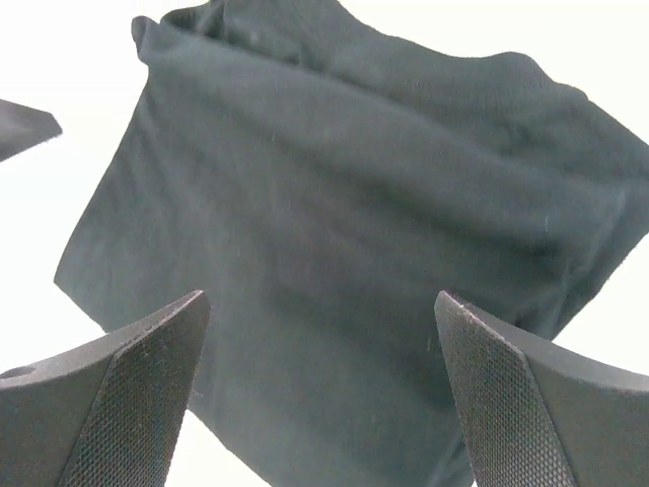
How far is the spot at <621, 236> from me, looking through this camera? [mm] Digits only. 155
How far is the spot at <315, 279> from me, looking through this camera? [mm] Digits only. 211
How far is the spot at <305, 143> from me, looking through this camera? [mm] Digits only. 209
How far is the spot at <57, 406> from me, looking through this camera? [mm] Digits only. 66
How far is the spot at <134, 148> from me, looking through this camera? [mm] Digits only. 277
